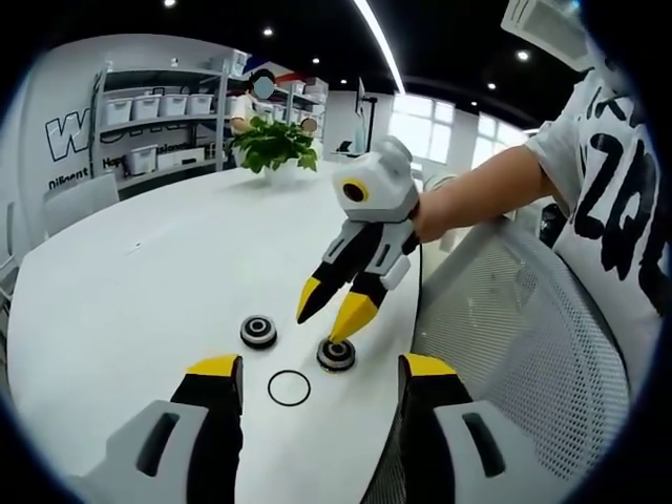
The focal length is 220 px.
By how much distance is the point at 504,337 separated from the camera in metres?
0.168

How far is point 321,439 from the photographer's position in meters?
0.150

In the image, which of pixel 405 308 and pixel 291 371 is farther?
pixel 405 308

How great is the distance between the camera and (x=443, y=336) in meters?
0.258

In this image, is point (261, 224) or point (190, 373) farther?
point (261, 224)

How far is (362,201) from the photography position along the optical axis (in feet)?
0.675

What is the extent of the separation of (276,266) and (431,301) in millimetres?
272

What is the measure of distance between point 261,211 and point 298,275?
0.325 meters

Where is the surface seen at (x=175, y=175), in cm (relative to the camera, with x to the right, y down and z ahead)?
(-184.1, -95.5, 206.8)

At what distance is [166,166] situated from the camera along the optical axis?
69.62 inches

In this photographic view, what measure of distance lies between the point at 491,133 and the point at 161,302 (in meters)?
6.133

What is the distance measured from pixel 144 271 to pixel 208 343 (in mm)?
233

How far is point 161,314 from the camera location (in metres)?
0.241

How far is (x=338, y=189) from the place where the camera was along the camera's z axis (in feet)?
0.697

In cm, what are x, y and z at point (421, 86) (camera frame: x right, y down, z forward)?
(206.0, -381.6, 362.7)

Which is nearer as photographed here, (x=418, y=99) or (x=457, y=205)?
(x=457, y=205)

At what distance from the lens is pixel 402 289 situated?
1.200 feet
